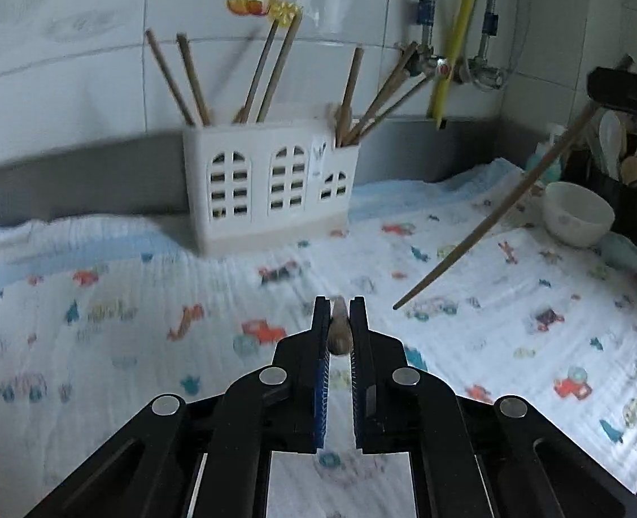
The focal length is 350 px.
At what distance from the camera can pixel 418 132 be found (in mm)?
515

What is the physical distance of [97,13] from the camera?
25.3 centimetres

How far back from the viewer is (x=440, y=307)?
319mm

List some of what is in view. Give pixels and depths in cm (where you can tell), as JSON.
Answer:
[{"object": "cloth", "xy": [113, 318], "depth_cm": 27.4}, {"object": "bowl", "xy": [579, 221], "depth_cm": 37.9}, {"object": "chopstick", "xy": [340, 335]}, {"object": "white holder", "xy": [276, 193], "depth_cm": 35.0}]

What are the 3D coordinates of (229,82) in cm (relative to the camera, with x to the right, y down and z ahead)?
(-11.2, -21.1, 37.6)

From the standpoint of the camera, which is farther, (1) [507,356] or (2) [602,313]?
(2) [602,313]

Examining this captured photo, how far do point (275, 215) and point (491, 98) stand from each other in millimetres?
511

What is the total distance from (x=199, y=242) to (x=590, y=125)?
2.167ft

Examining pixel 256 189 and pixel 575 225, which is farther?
pixel 575 225

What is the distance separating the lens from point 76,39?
258mm

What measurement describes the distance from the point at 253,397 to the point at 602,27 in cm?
74.3

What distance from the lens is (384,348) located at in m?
0.095

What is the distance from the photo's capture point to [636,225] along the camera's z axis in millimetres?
396

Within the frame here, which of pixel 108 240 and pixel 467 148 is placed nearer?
pixel 108 240

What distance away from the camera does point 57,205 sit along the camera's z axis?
33.5cm

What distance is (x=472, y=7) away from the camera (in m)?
0.417

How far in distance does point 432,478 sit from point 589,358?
1.052ft

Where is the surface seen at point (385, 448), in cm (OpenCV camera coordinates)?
(1.4, 4.3, 6.8)
